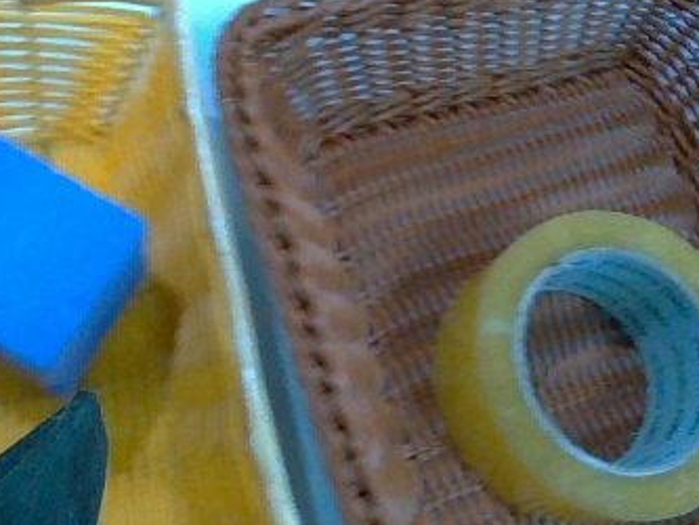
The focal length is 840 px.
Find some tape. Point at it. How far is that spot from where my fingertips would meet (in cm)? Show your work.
Where the fingertips would meet: at (430, 429), depth ≈ 10.2 cm
Tape: at (618, 261), depth ≈ 31.2 cm
Forward = object depth - fingertip depth = 31.2 - 10.2 = 21.0 cm
Right of the fingertips ≈ 8.8 cm
Down from the fingertips ≈ -1.8 cm
Straight-line distance = √(forward² + right² + down²) = √(21.0² + 8.8² + (-1.8)²) = 22.8 cm
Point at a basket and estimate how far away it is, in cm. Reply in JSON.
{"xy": [416, 114], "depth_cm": 36.9}
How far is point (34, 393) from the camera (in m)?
0.300
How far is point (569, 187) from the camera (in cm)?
37.2
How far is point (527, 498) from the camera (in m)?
0.294
